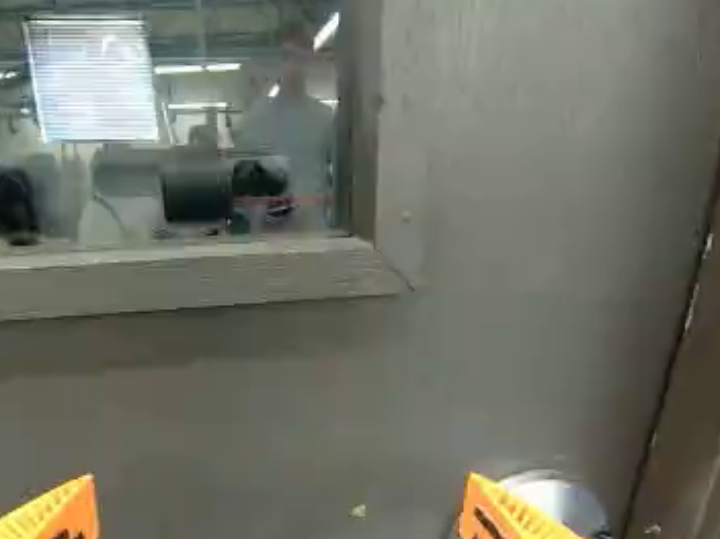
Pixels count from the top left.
**Question:** Find out if pixel (33, 521) is farther than 7 centimeters from the camera
Reply YES or NO.
**Answer:** YES

**Question:** Say which is nearer to the lens: pixel (357, 367) or pixel (634, 486).
**Answer:** pixel (357, 367)

**Question:** Could you estimate how far pixel (318, 296) is from the camera, in cm? Number only.
**Answer:** 22.7

**Question:** Find the distance between pixel (558, 349) and the camera. Answer in cm. Number only.
**Answer:** 27.4

**Question:** depth of pixel (532, 167)
Answer in cm. Number only.
**Answer:** 25.5

**Question:** Find the depth of pixel (390, 419). Answer in cm. Number only.
**Answer:** 25.4

